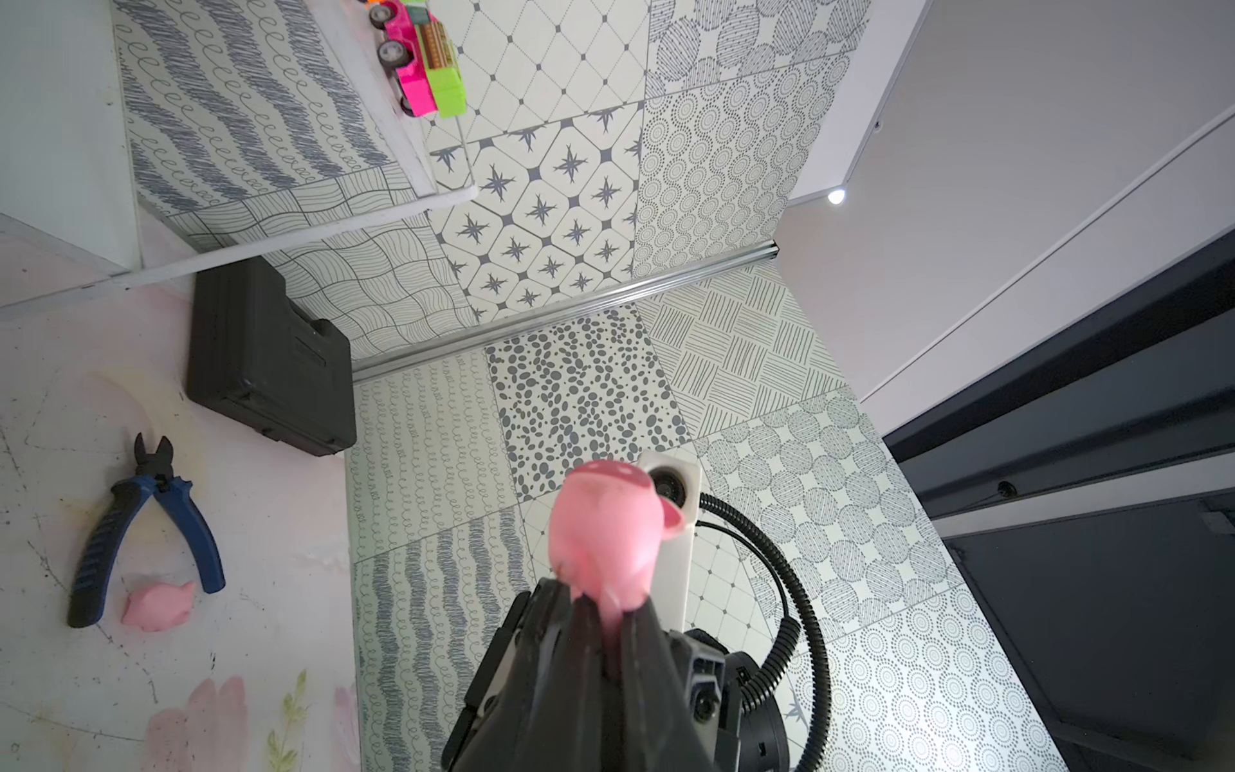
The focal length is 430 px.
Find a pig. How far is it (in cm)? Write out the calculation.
Pixel: (611, 521)
Edge pixels: (551, 515), (653, 570)
Apparent span = √((653 - 551)² + (570 - 515)²) = 116 px
Real span ≈ 2.3 cm
Distance from the camera = focal length · real span / apparent span = 430 · 2.3 / 116 = 8.5 cm
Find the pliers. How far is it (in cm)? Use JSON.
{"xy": [156, 480], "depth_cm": 38.8}
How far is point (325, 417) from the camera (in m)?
0.598
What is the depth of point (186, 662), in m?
0.381
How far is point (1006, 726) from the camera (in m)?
0.648
